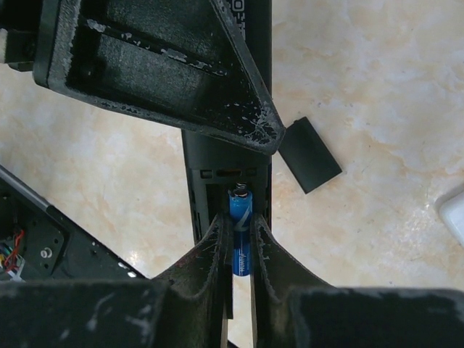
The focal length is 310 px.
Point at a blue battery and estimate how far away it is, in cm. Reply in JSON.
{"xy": [240, 197], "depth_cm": 14.0}
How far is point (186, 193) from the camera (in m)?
0.339
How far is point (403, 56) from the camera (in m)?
0.263
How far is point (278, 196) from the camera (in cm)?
30.9
